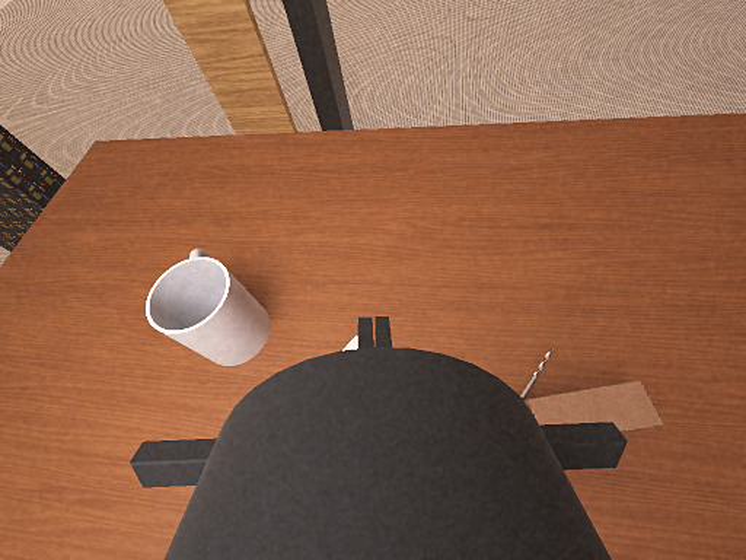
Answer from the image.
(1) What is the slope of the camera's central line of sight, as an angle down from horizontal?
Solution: 59°
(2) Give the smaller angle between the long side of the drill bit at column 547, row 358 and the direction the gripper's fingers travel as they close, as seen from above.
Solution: 48°
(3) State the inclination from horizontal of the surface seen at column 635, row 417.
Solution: 0°
